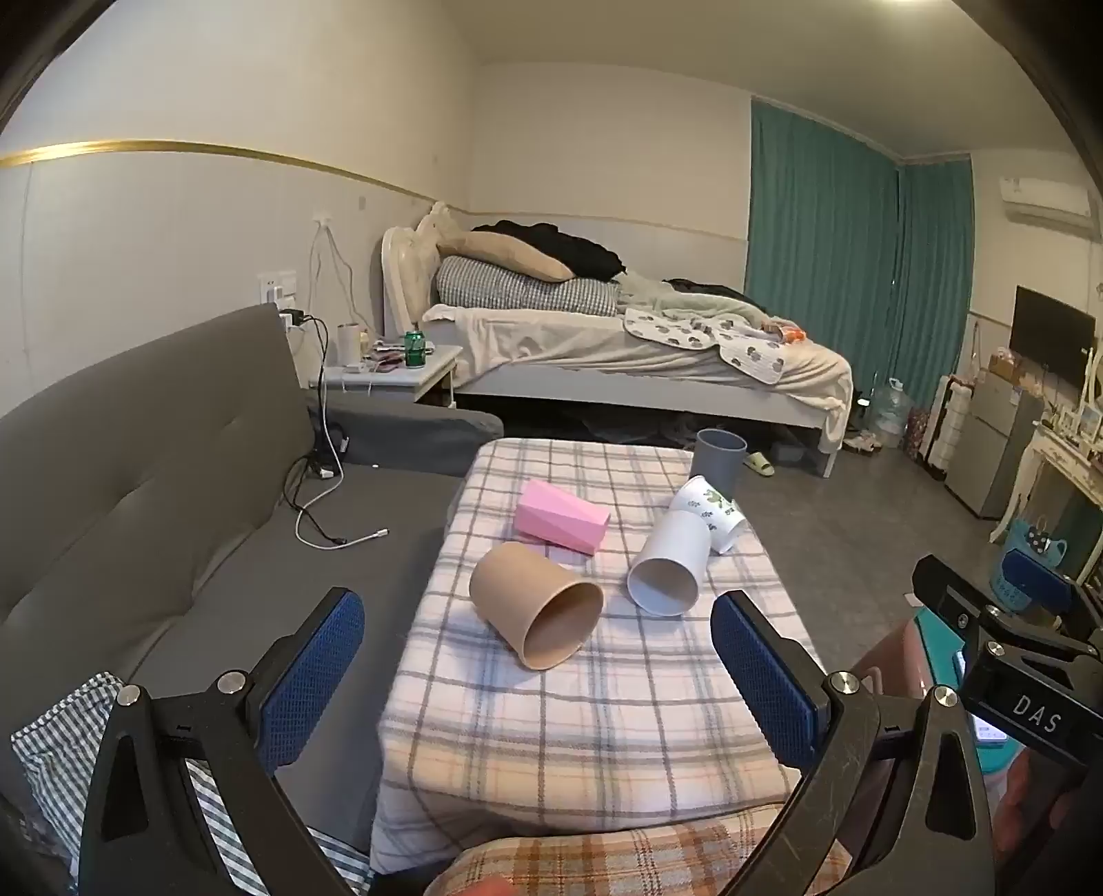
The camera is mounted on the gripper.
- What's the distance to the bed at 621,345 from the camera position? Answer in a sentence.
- Relative to the camera, the bed sits at a depth of 1633 mm.
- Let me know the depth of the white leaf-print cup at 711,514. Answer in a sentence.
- As far as I can tell, the white leaf-print cup at 711,514 is 465 mm from the camera.
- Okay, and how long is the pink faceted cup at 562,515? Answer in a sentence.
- The longest side of the pink faceted cup at 562,515 is approximately 102 mm.
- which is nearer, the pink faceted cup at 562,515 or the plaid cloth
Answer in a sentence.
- Looking at the pink faceted cup at 562,515 and the plaid cloth, the camera sits closer to the plaid cloth.
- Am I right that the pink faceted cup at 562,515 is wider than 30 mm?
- yes
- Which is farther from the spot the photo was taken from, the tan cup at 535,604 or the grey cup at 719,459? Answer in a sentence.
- Given the tan cup at 535,604 and the grey cup at 719,459, the farther one from the lens is the grey cup.
